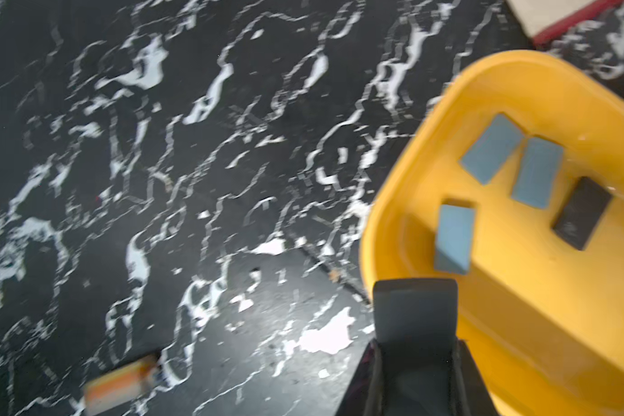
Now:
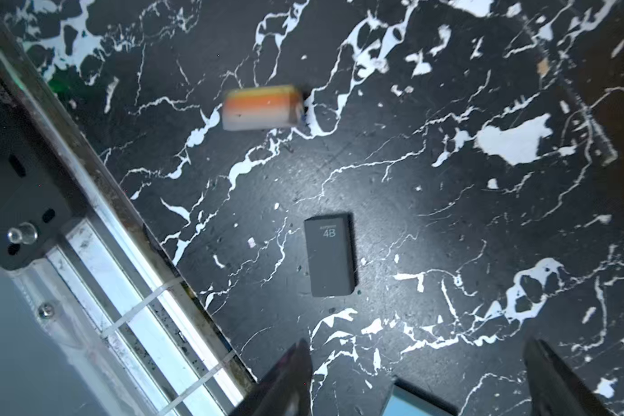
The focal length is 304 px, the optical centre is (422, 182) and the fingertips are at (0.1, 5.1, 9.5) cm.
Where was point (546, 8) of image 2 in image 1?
[322, 234]
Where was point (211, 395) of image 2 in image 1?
out of view
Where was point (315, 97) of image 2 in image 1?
[167, 354]
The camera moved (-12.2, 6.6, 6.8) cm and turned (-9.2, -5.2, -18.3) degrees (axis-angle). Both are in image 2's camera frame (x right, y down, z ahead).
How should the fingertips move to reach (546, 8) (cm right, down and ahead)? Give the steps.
Same point in image 1: (322, 234)
Lens distortion: small
Corrected for the turn = (322, 234) rotated by (9.2, 5.2, 18.3) degrees = (349, 156)
Shift in x = 349 - 546 = -197 px
Pixels from centre = 349 - 422 = -73 px
Depth = (focal length * move right - pixels from centre * move ahead) / shift = (304 * (-12.2) - (-73) * 6.8) / (-197) = (-3708.8 - (-496.4)) / (-197) = -3212.4 / (-197) = 16.3 cm
Right of the camera: about 6.7 cm
Down from the camera: about -8.7 cm
From the fingertips = (right, down, depth) - fingertips = (6.7, -8.7, 16.3) - (0.1, 5.1, 9.5) = (6.6, -13.8, 6.8) cm
If I closed now, would that point be between the fingertips? no
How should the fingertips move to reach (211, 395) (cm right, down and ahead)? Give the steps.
Same point in image 1: out of view, so can't triangulate
Estimated depth: about 20.4 cm
Right of the camera: about -14.1 cm
Down from the camera: about 13.3 cm
From the fingertips = (right, down, depth) - fingertips = (-14.1, 13.3, 20.4) - (0.1, 5.1, 9.5) = (-14.2, 8.2, 10.9) cm
If I closed now, would that point be between the fingertips? no
